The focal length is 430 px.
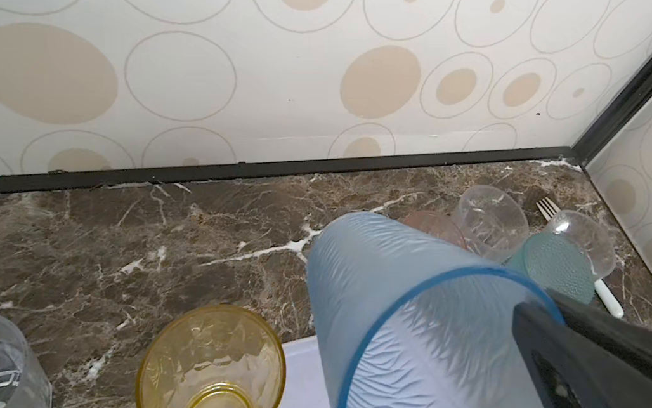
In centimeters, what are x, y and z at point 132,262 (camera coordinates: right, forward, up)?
(-18.5, 44.8, -5.4)

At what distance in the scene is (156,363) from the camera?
271 mm

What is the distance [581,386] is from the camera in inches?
4.19

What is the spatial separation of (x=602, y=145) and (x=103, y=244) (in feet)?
2.456

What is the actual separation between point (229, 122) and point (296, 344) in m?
0.253

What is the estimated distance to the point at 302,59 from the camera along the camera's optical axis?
1.569 ft

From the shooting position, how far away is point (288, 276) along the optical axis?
466mm

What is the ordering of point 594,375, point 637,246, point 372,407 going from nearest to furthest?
point 594,375 → point 372,407 → point 637,246

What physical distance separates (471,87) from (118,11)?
1.345 feet

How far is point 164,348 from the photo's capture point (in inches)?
10.84

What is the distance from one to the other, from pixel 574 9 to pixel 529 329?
50.5cm

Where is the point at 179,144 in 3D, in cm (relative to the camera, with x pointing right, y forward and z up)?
(-16.7, 52.9, 6.4)

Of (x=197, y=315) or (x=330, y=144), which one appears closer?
(x=197, y=315)

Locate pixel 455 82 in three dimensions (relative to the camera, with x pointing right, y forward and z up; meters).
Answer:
(0.174, 0.552, 0.151)

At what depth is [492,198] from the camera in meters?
0.472

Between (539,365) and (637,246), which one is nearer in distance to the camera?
(539,365)

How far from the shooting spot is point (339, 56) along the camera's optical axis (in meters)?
0.483

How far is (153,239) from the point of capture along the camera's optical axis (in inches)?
18.33

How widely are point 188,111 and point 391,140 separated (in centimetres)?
27.1

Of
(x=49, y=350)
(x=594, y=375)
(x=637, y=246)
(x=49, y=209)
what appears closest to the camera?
(x=594, y=375)

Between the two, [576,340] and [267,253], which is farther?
[267,253]

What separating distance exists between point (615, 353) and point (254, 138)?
483mm

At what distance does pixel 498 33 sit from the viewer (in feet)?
1.642
